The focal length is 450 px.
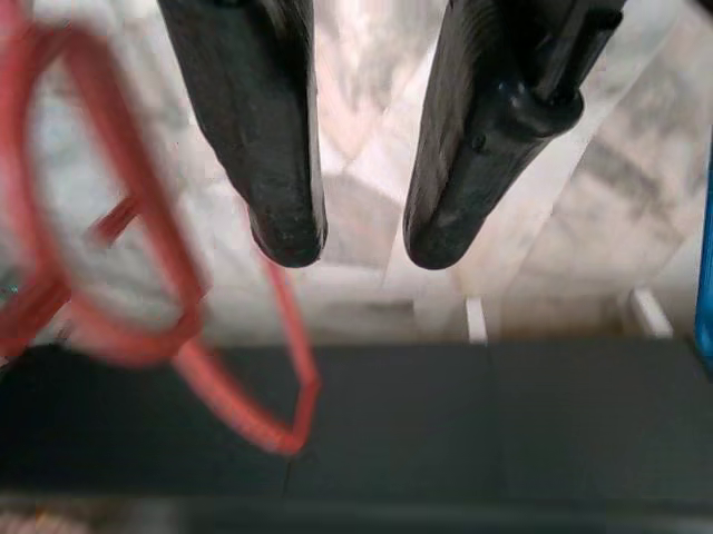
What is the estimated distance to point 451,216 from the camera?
0.075m

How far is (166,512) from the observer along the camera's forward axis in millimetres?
818

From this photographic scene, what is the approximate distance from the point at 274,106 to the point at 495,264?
40.65 inches

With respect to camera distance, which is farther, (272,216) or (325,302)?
(325,302)

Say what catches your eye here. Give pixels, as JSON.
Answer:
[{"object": "red hanger", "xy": [135, 279]}]

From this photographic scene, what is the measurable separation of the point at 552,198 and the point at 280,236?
92.2cm

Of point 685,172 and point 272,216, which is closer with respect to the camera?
point 272,216

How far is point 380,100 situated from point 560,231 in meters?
0.490

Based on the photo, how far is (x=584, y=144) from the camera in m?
0.813

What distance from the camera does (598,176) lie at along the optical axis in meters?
0.865

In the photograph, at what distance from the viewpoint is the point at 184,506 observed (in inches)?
32.26

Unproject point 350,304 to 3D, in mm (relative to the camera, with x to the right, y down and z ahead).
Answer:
(-10, 91, 962)

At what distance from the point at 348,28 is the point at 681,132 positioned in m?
0.625

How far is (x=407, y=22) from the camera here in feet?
2.267

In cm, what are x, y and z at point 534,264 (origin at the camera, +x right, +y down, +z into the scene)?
(41.4, 0.6, 103.9)

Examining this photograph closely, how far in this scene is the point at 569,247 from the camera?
3.278 feet

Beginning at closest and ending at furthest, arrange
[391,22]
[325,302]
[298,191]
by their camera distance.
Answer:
[298,191]
[391,22]
[325,302]

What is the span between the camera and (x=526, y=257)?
1021 millimetres
